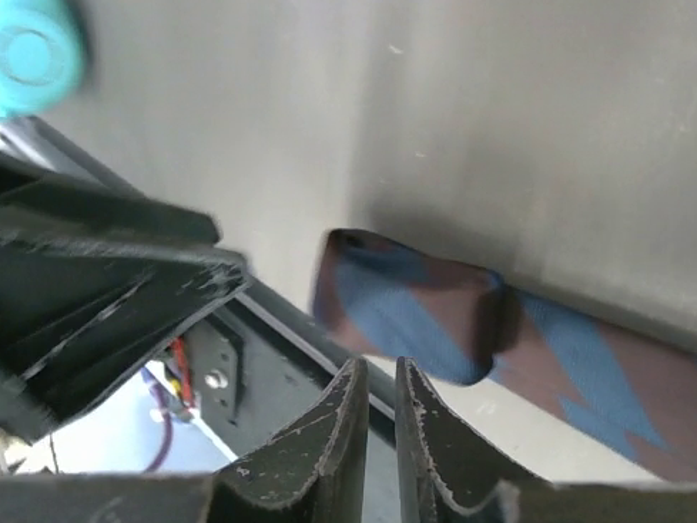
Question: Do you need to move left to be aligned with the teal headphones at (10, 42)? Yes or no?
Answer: yes

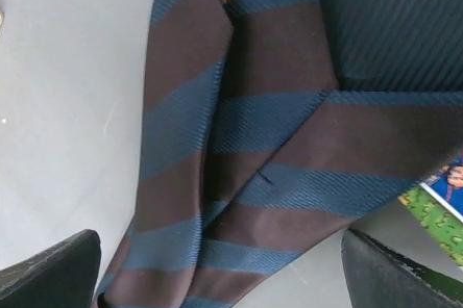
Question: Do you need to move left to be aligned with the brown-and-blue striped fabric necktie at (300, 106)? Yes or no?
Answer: no

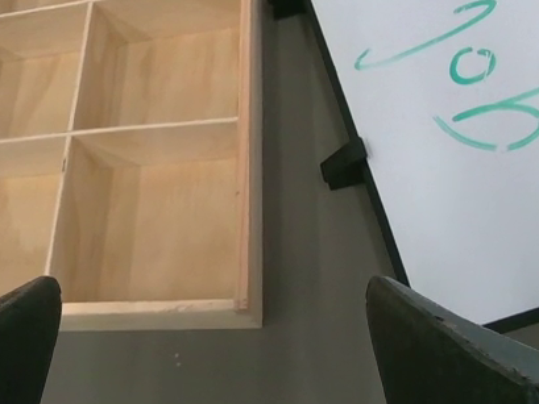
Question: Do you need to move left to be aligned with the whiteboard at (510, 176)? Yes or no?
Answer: no

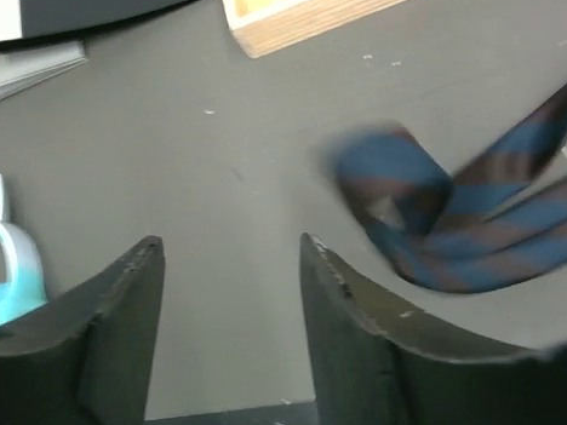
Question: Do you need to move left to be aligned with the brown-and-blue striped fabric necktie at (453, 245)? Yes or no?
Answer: no

